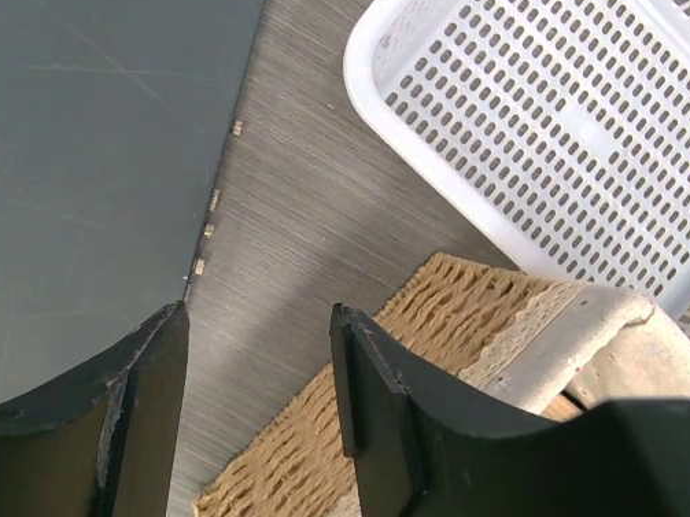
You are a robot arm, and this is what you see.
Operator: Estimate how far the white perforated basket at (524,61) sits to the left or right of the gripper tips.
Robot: About 0.179 m right, I think.
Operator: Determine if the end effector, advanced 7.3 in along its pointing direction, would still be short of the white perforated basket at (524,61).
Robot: Yes
